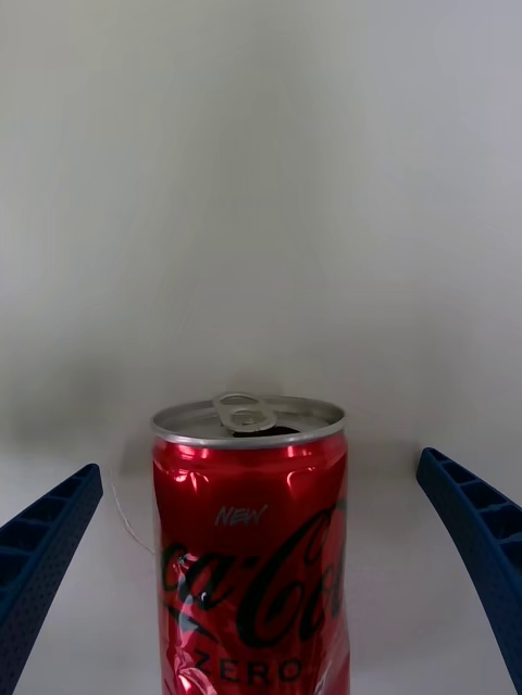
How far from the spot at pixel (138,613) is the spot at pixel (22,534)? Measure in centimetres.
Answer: 6.4cm
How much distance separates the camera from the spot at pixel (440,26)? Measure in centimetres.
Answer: 13.1cm
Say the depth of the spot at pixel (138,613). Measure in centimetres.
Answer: 15.1cm
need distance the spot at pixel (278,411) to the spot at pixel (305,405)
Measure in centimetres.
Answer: 0.9cm
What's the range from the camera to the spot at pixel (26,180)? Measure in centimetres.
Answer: 14.4cm
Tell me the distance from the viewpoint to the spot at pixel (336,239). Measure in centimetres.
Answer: 13.8cm
